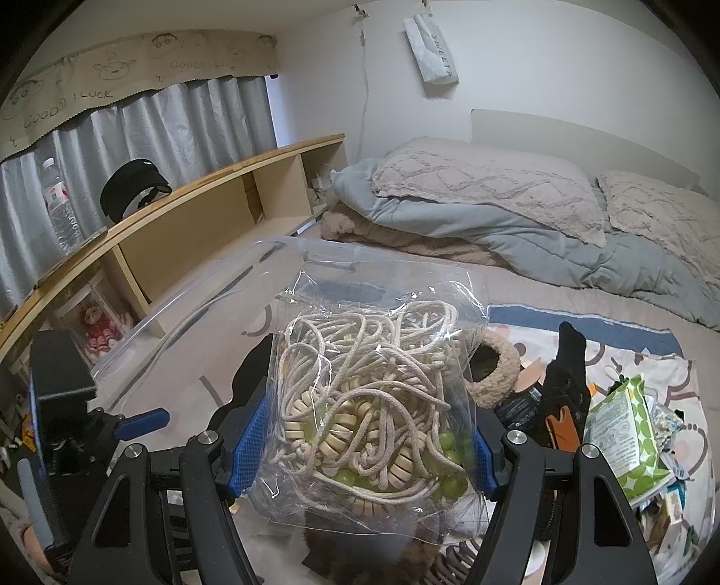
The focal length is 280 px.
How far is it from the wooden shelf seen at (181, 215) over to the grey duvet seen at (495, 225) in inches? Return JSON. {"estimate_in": 37.1}
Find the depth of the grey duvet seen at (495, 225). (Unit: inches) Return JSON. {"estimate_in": 24.4}
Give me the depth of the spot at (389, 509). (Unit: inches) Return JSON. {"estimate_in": 3.1}
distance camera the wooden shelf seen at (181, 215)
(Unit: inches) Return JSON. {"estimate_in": 29.1}
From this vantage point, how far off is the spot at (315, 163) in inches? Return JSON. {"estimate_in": 46.7}
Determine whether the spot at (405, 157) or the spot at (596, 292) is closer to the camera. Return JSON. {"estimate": "spot at (596, 292)"}
